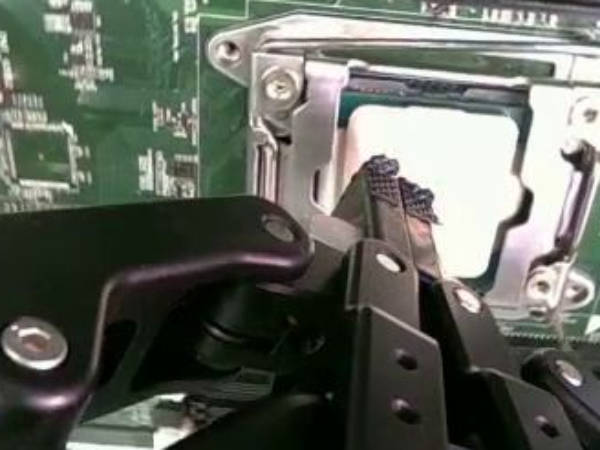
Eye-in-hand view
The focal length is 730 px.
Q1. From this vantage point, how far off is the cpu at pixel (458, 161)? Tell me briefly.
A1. The cpu at pixel (458, 161) appears at a camera distance of 6.6 inches.

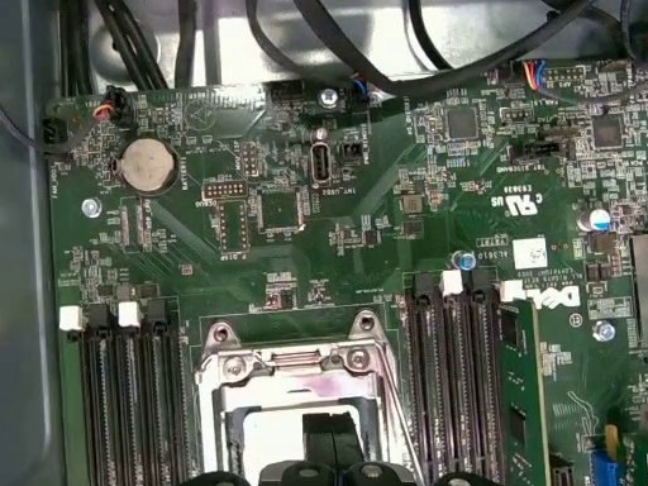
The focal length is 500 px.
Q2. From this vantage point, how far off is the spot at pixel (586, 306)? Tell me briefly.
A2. The spot at pixel (586, 306) appears at a camera distance of 7.9 inches.

